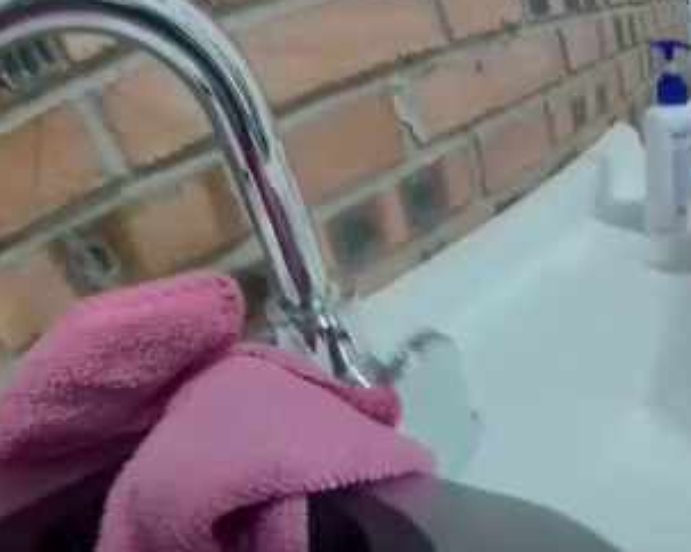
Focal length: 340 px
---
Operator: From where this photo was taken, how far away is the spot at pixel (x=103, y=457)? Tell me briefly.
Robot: The spot at pixel (x=103, y=457) sits 6.6 cm from the camera.
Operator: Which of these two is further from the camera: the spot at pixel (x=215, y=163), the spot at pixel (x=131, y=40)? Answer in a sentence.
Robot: Between the spot at pixel (x=215, y=163) and the spot at pixel (x=131, y=40), the more distant from the lens is the spot at pixel (x=215, y=163).
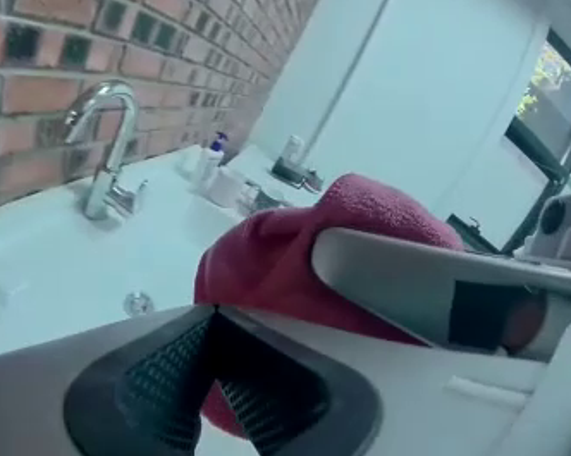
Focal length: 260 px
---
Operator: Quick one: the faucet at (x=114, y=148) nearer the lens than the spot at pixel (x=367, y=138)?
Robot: yes
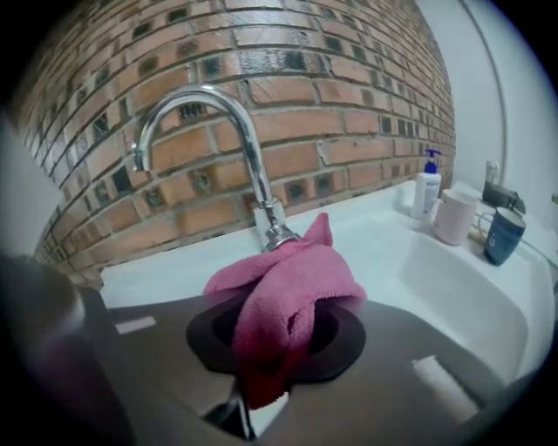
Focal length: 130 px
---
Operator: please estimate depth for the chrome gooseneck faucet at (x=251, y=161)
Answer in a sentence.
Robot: The chrome gooseneck faucet at (x=251, y=161) is at a depth of 14.1 cm.
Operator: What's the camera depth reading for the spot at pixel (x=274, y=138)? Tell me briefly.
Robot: The spot at pixel (x=274, y=138) sits 19.9 cm from the camera.
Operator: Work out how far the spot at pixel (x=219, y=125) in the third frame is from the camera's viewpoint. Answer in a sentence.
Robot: The spot at pixel (x=219, y=125) in the third frame is at a depth of 16.9 cm.
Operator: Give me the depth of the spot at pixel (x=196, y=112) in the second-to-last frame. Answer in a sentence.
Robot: The estimated depth of the spot at pixel (x=196, y=112) in the second-to-last frame from the camera is 67.1 cm.
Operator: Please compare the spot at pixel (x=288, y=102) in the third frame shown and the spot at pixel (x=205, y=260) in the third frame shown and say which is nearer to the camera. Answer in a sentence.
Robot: The nearer to the camera, of the spot at pixel (x=288, y=102) in the third frame shown and the spot at pixel (x=205, y=260) in the third frame shown, is the spot at pixel (x=288, y=102) in the third frame shown.
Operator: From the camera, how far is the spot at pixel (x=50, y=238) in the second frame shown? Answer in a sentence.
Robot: The picture puts the spot at pixel (x=50, y=238) in the second frame shown at a depth of 29.4 cm.
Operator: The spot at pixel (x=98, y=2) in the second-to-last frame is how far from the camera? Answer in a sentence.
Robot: The distance from the camera to the spot at pixel (x=98, y=2) in the second-to-last frame is 18.9 cm.
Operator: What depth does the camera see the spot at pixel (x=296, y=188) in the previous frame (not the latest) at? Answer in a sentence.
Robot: The spot at pixel (x=296, y=188) in the previous frame (not the latest) lies at roughly 126.1 cm from the camera.
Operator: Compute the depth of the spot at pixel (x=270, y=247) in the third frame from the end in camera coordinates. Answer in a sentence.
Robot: The spot at pixel (x=270, y=247) in the third frame from the end has a depth from the camera of 13.6 cm.
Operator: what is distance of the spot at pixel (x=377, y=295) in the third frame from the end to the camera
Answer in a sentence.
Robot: The spot at pixel (x=377, y=295) in the third frame from the end lies at roughly 26.5 cm from the camera.
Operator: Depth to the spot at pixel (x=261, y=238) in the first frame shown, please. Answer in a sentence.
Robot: The z-distance from the camera to the spot at pixel (x=261, y=238) in the first frame shown is 13.4 cm.
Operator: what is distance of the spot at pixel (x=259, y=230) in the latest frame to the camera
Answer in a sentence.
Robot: The spot at pixel (x=259, y=230) in the latest frame lies at roughly 18.4 cm from the camera.
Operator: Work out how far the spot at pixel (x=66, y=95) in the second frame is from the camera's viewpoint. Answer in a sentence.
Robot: The spot at pixel (x=66, y=95) in the second frame sits 23.7 cm from the camera.
